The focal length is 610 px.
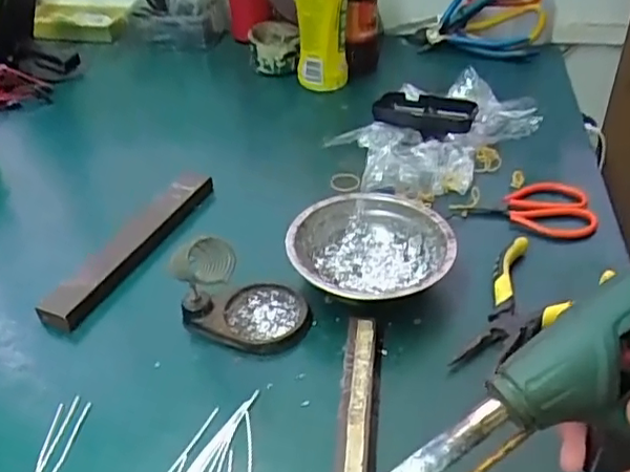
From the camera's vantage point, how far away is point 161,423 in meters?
0.398

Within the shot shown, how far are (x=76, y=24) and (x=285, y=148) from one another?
386 mm

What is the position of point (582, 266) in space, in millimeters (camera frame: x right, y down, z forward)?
(228, 26, 517)

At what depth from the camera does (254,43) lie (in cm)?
71.0

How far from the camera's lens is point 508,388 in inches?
10.14

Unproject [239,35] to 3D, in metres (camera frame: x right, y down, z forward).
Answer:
(-0.101, -0.269, 0.811)

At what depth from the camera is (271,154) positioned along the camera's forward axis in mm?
721

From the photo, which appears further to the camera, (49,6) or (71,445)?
(49,6)

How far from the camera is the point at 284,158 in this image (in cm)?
71.5

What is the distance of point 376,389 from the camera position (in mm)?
398

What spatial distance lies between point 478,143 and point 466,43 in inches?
6.14

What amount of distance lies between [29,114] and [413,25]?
454 millimetres

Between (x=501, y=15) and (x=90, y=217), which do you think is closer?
(x=501, y=15)

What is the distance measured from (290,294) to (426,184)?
0.164m

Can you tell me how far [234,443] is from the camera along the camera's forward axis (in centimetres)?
37.4

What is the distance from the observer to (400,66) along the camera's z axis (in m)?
0.688

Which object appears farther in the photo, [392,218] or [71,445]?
[392,218]

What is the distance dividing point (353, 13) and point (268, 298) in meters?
0.329

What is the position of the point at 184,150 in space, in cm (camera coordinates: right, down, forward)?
(-17.3, -11.3, 80.2)

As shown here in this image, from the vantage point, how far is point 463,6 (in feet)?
2.091

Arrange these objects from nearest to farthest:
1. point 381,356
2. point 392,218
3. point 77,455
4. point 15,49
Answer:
point 77,455
point 381,356
point 392,218
point 15,49

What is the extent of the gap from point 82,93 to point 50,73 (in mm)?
44

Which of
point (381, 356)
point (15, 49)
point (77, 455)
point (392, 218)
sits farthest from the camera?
point (15, 49)
